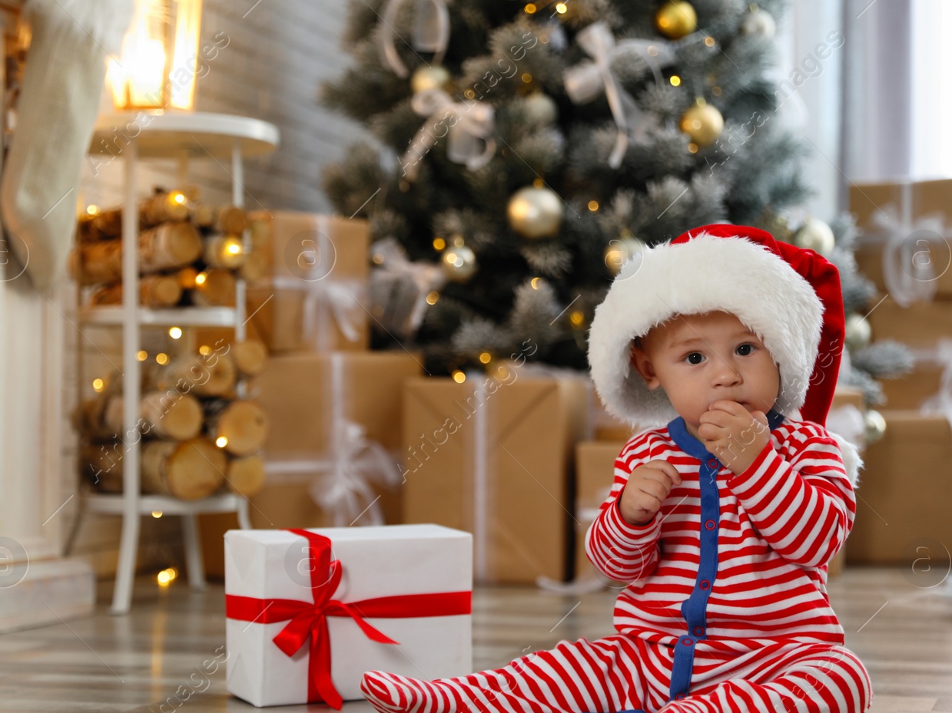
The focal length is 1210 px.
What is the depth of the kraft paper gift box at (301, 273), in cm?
261.9
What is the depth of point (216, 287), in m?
2.334
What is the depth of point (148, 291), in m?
2.283
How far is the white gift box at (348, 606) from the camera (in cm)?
147.2
